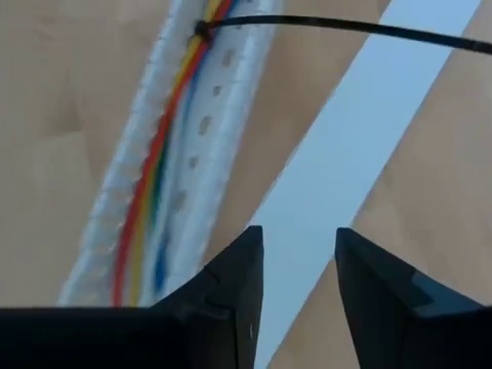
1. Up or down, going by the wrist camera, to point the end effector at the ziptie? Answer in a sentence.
The gripper should go up.
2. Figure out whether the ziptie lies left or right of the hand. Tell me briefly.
Easy: right.
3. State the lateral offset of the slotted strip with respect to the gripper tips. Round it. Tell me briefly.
Best guess: 4 centimeters left.
